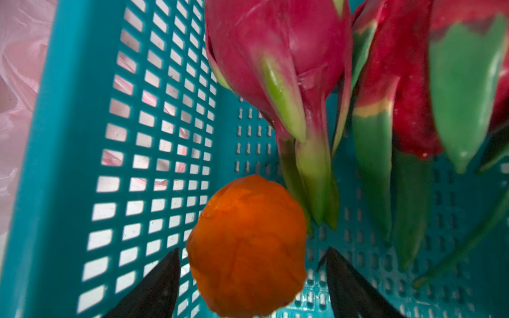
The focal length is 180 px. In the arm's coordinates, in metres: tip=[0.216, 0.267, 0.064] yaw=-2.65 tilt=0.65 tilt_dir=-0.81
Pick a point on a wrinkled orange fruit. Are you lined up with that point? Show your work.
Wrinkled orange fruit: at (246, 242)
Going straight down, the gripper lands at: (251, 258)
Error right in the picture ≈ 0.000 m
Error up in the picture ≈ 0.011 m
Picture right, in the arm's axes = (cos(yaw), sin(yaw)) = (cos(-2.65), sin(-2.65)) = (-0.882, -0.472)
Picture up, in the arm's axes = (-sin(yaw), cos(yaw)) = (0.472, -0.882)
Move = error right × picture right + error up × picture up = 0.000 × (-0.882, -0.472) + 0.011 × (0.472, -0.882) = (0.005, -0.010) m
Target = tip + move = (0.216, 0.267) + (0.005, -0.010) = (0.221, 0.257) m
Length of the move = √(0.005² + (-0.010)²) = 0.011 m
Lined up (within 0.02 m)? 0.011 < 0.02, so yes
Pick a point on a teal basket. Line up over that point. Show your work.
Teal basket: at (144, 137)
Going straight down, the gripper lands at: (251, 258)
Error right in the picture ≈ -0.051 m
Error up in the picture ≈ 0.058 m
Picture right, in the arm's axes = (cos(yaw), sin(yaw)) = (cos(-2.65), sin(-2.65)) = (-0.882, -0.472)
Picture up, in the arm's axes = (-sin(yaw), cos(yaw)) = (0.472, -0.882)
Move = error right × picture right + error up × picture up = -0.051 × (-0.882, -0.472) + 0.058 × (0.472, -0.882) = (0.072, -0.027) m
Target = tip + move = (0.216, 0.267) + (0.072, -0.027) = (0.288, 0.240) m
Length of the move = √(0.072² + (-0.027)²) = 0.077 m
Lined up before moving (within 0.02 m)? 0.077 ≥ 0.02, so no
